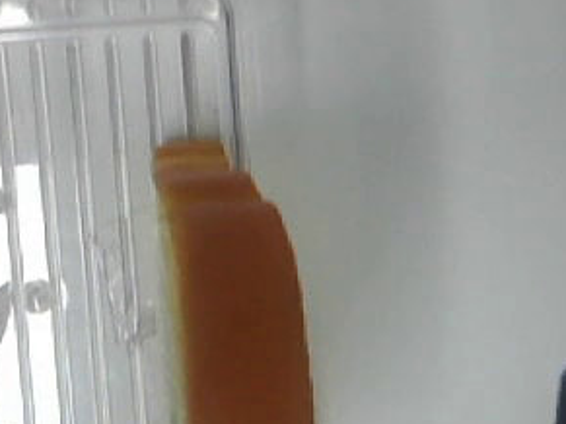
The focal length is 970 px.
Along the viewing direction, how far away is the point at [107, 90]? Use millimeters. 281 mm from the camera.
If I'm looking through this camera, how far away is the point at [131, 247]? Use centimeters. I'd say 28.6 cm.
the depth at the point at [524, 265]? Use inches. Around 11.3 in.
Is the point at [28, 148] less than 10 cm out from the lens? No
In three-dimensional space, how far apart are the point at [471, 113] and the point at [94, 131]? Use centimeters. The distance is about 10.9 cm.
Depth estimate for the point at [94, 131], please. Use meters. It's 0.282 m away.
